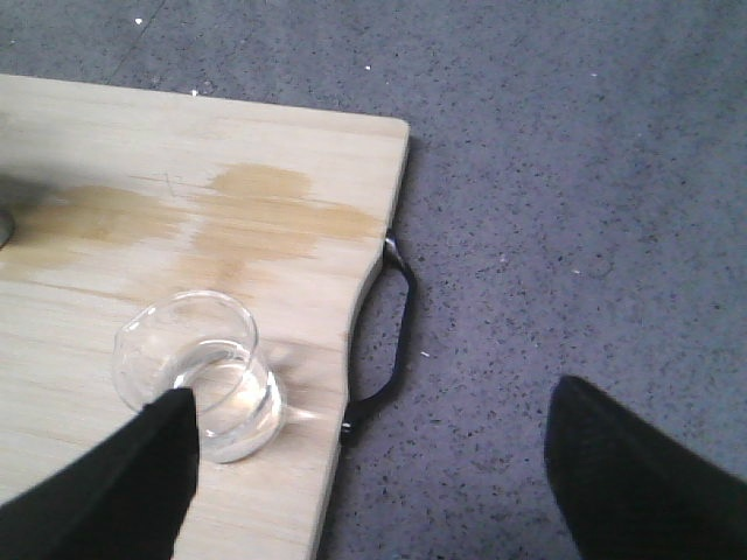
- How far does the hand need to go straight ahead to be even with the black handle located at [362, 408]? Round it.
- The gripper's remaining advance to be level with the black handle located at [362, 408] is 11 centimetres.
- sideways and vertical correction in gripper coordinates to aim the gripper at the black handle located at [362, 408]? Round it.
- Aligning the claw with the black handle located at [362, 408] in the tool frame takes 1 centimetre left and 7 centimetres down.
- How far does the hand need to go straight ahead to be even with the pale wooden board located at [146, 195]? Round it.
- The gripper's remaining advance to be level with the pale wooden board located at [146, 195] is 21 centimetres.
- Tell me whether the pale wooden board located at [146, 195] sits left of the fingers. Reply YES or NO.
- YES.
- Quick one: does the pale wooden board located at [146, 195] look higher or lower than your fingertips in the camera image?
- In the camera image, the pale wooden board located at [146, 195] appears higher than the fingertips.
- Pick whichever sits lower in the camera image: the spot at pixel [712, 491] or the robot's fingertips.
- The spot at pixel [712, 491] is lower in the camera image.
